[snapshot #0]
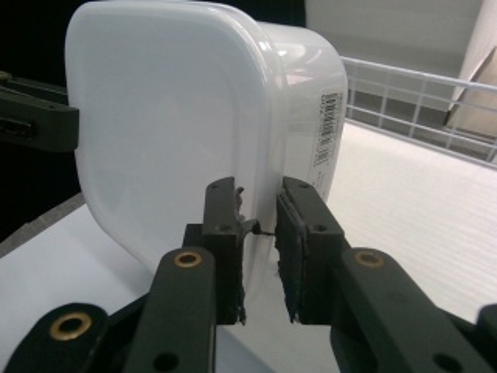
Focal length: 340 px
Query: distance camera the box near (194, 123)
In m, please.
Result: Roughly 0.132 m
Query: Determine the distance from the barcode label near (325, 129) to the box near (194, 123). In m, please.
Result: Roughly 0.051 m
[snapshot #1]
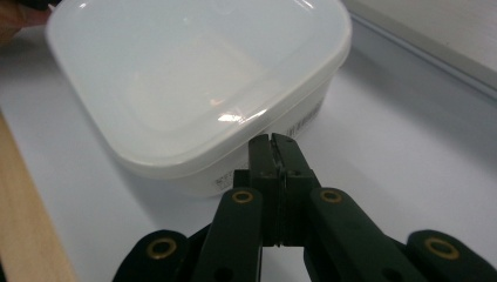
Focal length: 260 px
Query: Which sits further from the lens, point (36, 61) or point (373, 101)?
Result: Point (36, 61)
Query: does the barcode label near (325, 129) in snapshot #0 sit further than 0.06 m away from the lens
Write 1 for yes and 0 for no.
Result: 1
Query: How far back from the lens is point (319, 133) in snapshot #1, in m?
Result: Roughly 0.155 m
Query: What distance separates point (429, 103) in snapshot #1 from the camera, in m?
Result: Roughly 0.155 m
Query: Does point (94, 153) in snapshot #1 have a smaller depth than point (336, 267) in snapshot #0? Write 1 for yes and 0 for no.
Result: 0
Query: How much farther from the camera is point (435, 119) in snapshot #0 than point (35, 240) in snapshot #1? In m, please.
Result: 1.481 m
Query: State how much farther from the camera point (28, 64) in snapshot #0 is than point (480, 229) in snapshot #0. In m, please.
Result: Roughly 0.749 m
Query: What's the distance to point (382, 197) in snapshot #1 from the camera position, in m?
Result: Roughly 0.136 m
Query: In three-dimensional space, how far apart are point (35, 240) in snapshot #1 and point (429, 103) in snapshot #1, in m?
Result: Roughly 0.263 m
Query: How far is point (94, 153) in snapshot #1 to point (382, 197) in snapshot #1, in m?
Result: Roughly 0.177 m
